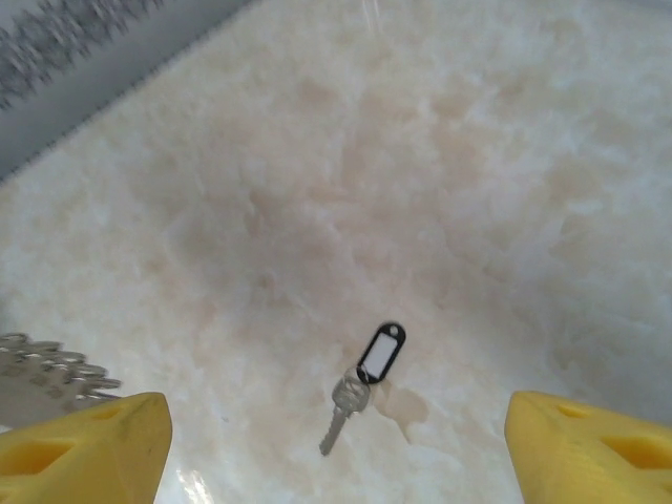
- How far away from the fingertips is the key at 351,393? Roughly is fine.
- 21cm from the fingertips.
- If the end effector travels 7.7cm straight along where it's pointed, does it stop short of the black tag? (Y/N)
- Y
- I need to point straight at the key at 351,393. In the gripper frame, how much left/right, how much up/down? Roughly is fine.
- Shift 1cm to the right and 14cm down.
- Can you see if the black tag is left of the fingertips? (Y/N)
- N
